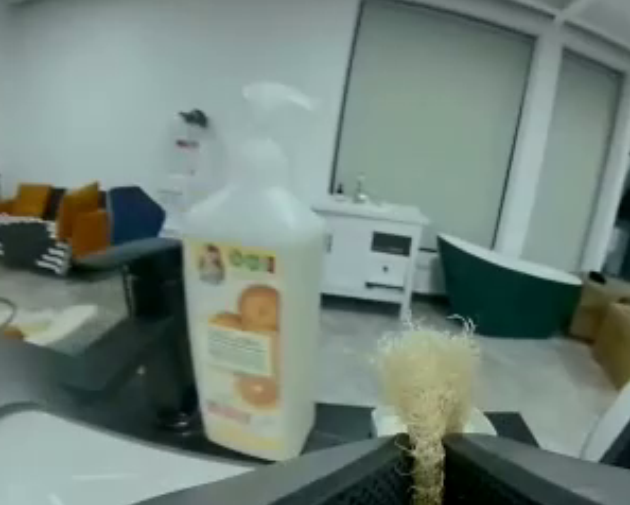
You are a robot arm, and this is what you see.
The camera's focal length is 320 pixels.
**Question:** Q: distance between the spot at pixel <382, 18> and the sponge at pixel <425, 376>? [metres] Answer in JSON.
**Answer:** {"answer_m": 3.30}

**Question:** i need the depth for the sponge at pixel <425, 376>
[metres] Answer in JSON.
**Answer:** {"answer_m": 0.09}

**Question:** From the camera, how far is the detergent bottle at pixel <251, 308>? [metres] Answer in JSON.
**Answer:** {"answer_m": 0.24}

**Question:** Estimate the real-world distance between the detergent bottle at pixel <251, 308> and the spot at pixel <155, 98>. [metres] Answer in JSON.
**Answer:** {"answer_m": 3.36}

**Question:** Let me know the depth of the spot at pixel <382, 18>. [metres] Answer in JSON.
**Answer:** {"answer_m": 2.55}

